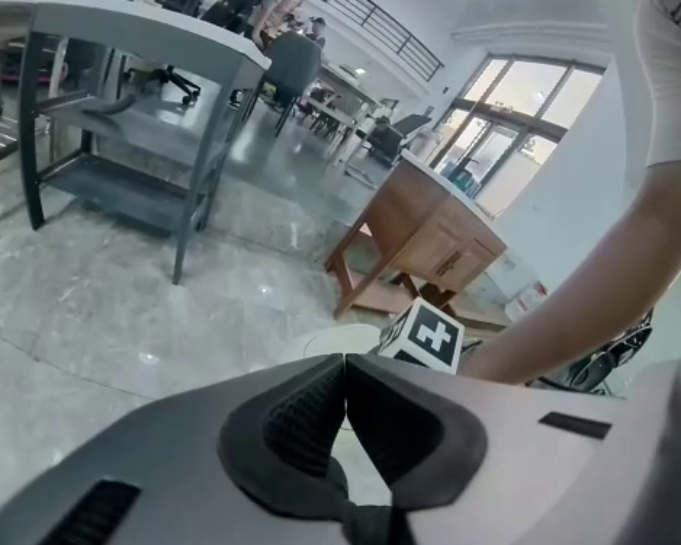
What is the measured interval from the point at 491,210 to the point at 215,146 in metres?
4.24

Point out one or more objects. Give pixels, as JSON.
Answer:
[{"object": "grey table", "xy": [102, 12]}]

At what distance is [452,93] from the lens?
4.16 m

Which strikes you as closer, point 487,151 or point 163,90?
point 163,90

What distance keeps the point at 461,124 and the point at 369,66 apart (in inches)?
109.47

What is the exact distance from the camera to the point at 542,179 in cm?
238.6

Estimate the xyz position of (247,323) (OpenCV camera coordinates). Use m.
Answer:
(-0.346, 0.194, 0.786)

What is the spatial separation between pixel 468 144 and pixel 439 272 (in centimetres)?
468.8

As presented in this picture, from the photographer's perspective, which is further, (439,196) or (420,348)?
(439,196)

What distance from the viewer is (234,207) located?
922 mm

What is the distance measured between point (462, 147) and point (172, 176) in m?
5.31

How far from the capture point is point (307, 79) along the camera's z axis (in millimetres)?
1268

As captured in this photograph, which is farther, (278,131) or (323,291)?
(278,131)

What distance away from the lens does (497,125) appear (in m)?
3.37

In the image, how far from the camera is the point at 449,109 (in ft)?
14.36

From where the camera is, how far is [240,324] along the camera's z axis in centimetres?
76.4

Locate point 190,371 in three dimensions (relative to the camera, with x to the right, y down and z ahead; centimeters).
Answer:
(-44.3, 30.3, 56.4)

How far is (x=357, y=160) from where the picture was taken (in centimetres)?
299.3
